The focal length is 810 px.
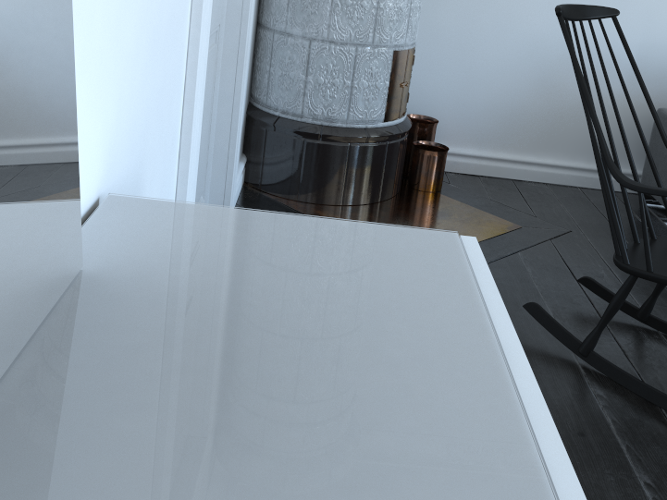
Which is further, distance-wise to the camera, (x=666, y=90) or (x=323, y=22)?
(x=666, y=90)

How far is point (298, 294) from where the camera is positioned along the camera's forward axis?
398 inches

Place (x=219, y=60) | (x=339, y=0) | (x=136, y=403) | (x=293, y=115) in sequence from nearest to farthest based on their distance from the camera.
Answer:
(x=219, y=60) → (x=339, y=0) → (x=293, y=115) → (x=136, y=403)

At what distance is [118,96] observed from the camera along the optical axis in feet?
4.04

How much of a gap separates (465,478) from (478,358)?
4.19 feet

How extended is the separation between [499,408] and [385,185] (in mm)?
6417

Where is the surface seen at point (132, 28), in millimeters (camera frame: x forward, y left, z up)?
(1247, 314, 344)

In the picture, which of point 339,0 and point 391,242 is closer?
point 339,0

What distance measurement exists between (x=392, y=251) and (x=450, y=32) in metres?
6.36

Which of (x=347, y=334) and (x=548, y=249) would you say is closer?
(x=548, y=249)

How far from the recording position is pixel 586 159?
4.06 m

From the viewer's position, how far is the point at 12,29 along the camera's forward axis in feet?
2.33

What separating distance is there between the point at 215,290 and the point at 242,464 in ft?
6.51

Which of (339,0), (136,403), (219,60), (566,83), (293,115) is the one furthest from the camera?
(136,403)

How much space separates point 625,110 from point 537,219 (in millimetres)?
882

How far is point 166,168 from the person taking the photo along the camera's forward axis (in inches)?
68.0

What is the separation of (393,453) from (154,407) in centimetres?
272

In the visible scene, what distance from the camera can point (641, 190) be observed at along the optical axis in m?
2.15

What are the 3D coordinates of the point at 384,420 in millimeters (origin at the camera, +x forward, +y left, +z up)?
(9617, -584, -1896)

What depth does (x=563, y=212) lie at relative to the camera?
12.1 feet

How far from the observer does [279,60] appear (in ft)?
10.7

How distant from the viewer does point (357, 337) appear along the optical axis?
9.94 metres

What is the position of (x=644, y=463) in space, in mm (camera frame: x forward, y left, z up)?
(2033, -748, -507)
